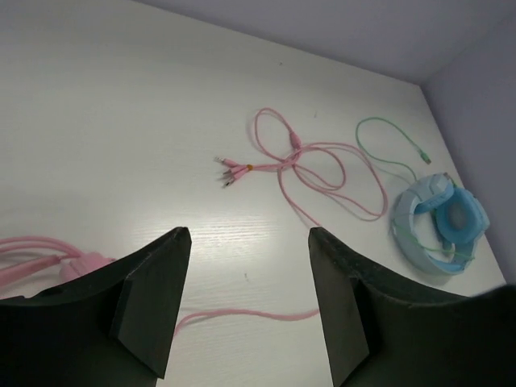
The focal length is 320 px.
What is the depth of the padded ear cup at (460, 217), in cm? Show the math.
True size ≈ 9.6 cm
Edge pixels: (442, 236), (477, 201)
Apparent size = √((477 − 442)² + (236 − 201)²) = 49 px
Distance = focal length × true size ÷ apparent size = 320 × 9.6 ÷ 49 = 62.7 cm
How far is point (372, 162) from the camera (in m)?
0.68
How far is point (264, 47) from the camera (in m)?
0.67
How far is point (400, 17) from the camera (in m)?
0.70
